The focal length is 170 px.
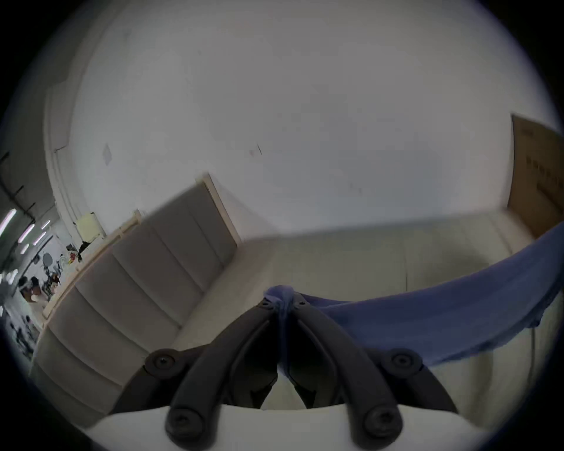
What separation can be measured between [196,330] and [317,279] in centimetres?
42.0

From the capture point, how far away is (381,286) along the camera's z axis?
14.56 inches

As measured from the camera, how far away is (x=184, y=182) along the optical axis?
73.8 cm

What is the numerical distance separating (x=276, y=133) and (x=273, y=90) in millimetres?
158

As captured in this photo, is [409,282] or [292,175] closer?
[409,282]

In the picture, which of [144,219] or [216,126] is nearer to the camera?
[144,219]

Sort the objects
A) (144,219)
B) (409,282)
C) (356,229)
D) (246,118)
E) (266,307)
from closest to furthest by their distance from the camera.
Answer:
1. (266,307)
2. (409,282)
3. (144,219)
4. (246,118)
5. (356,229)

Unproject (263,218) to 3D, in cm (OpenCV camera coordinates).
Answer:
(-8.4, -3.7, 74.8)

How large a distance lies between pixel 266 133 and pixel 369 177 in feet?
1.316

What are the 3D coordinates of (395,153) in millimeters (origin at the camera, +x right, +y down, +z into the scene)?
(386, -250, 450)

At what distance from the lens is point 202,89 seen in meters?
0.469

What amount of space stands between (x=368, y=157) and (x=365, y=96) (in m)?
0.209

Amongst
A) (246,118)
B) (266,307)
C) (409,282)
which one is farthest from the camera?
(246,118)

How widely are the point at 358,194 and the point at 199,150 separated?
0.679 m

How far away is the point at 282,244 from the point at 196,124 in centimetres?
63.5

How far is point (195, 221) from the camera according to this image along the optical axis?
60.5 centimetres

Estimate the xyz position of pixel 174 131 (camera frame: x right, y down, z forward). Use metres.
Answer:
(-0.500, -0.441, 0.593)

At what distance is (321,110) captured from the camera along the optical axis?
0.447 m

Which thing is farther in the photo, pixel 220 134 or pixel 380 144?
pixel 220 134

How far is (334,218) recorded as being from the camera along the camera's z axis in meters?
0.661

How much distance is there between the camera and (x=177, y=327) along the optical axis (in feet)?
1.423

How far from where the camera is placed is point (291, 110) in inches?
18.54

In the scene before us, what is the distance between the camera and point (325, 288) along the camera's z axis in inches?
17.12
